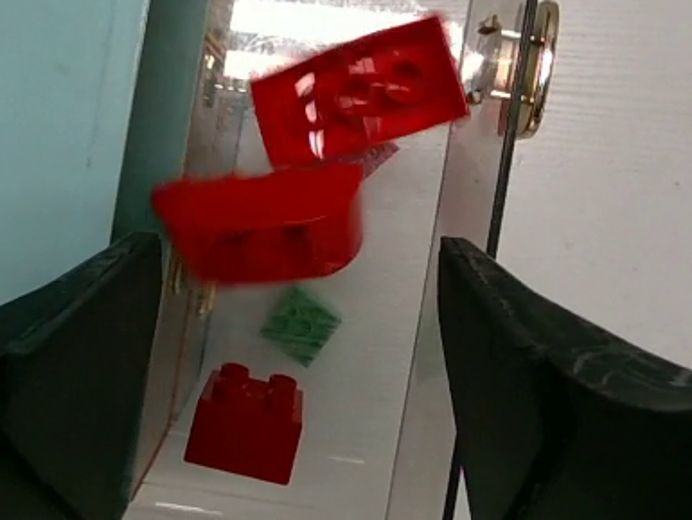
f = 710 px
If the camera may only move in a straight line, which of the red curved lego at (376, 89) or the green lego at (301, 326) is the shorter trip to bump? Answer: The red curved lego.
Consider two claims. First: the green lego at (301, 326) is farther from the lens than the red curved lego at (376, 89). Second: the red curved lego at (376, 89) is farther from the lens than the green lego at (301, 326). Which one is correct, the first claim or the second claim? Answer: The first claim.
